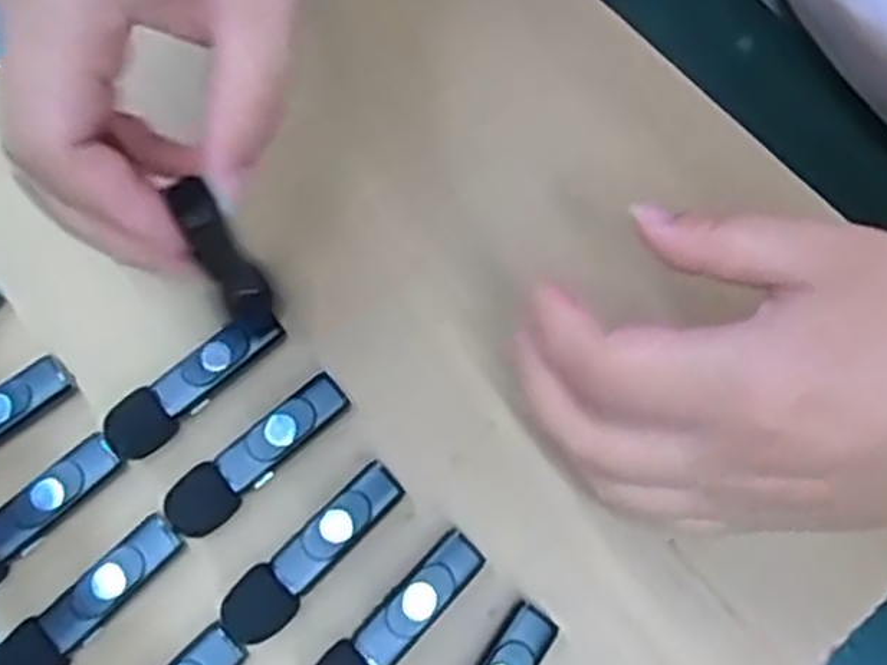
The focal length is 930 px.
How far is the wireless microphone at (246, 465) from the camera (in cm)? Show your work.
Edge pixels: (173, 528), (333, 380)
Actual size across the view: about 7.1 cm
Size in pixels = sqrt((333 - 173)^2 + (528 - 380)^2) = 218 px
Distance from the camera = focal length * actual size / size in pixels = 930 * 7.1 / 218 = 30.3 cm
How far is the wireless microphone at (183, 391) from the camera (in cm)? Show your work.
Edge pixels: (113, 450), (275, 322)
Actual size across the view: about 6.9 cm
Size in pixels = sqrt((275 - 113)^2 + (450 - 322)^2) = 206 px
Distance from the camera = focal length * actual size / size in pixels = 930 * 6.9 / 206 = 31.2 cm
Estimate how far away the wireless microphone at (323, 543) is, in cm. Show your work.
Edge pixels: (229, 635), (391, 473)
Actual size across the view: about 7.2 cm
Size in pixels = sqrt((391 - 229)^2 + (635 - 473)^2) = 229 px
Distance from the camera = focal length * actual size / size in pixels = 930 * 7.2 / 229 = 29.2 cm
